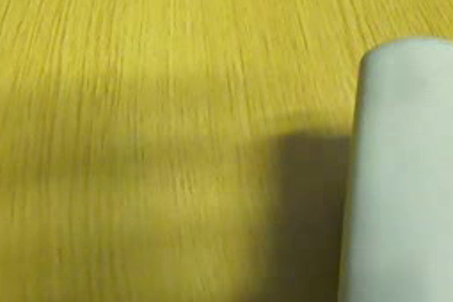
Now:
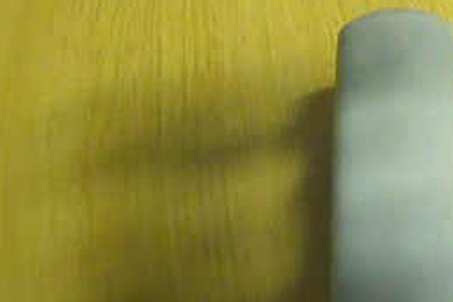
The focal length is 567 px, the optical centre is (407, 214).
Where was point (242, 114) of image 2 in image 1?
[134, 144]
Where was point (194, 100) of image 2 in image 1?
[89, 123]
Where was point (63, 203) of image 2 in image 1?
out of view
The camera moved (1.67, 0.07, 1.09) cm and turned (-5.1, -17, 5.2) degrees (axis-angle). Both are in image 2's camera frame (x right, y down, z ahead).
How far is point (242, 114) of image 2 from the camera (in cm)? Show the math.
Same point in image 1: (134, 144)
Lens distortion: too large to triangulate
Depth ≈ 19.9 cm
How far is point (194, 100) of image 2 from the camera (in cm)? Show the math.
Same point in image 1: (89, 123)
Lens distortion: too large to triangulate
Depth ≈ 20.4 cm
